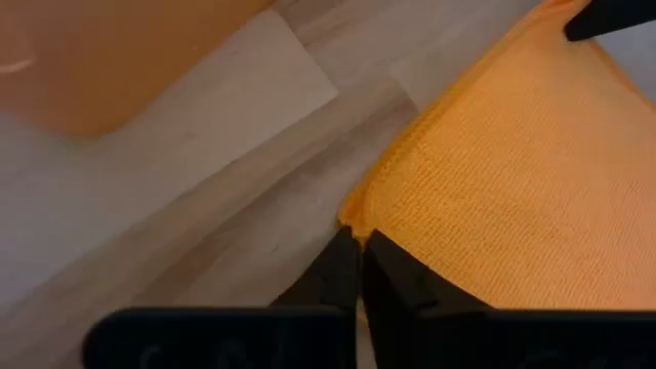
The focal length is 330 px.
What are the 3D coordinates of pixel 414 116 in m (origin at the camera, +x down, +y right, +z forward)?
(-0.025, 0.030, 0.117)

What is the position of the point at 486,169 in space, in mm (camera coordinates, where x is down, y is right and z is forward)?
(-7, 57, 122)

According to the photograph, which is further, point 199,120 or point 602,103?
point 602,103

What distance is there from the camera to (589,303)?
0.122m

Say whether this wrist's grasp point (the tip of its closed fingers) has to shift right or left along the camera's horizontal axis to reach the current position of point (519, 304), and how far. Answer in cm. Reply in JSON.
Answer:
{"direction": "right", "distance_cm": 5.5}

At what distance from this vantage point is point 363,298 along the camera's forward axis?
9.0cm

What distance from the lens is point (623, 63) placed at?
0.516ft

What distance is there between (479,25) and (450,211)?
0.262 feet

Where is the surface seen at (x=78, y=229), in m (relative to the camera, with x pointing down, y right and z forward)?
(0.010, -0.061, 0.080)

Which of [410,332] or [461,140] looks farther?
[461,140]

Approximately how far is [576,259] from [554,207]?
21 millimetres

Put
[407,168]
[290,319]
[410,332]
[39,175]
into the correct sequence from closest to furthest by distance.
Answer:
[290,319] < [410,332] < [39,175] < [407,168]

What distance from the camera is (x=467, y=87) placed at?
0.127m

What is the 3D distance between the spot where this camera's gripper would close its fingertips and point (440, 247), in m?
0.026

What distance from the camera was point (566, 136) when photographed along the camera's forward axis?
0.445ft

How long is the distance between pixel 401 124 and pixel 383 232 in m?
0.038

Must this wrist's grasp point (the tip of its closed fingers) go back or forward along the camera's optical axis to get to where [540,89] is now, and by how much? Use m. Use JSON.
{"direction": "forward", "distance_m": 0.028}

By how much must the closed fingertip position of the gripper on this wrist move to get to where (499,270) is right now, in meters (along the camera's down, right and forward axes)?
(0.009, 0.049, 0.005)

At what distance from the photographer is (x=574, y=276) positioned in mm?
123

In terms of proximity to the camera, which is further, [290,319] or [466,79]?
[466,79]

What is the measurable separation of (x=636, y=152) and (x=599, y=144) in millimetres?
21

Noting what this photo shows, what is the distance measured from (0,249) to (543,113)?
0.587 ft

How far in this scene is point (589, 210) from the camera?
13.1cm

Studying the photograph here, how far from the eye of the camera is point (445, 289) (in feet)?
0.212

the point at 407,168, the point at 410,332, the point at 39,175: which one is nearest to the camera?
the point at 410,332

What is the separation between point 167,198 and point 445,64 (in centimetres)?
10.7

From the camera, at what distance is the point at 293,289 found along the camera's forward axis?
0.210 ft
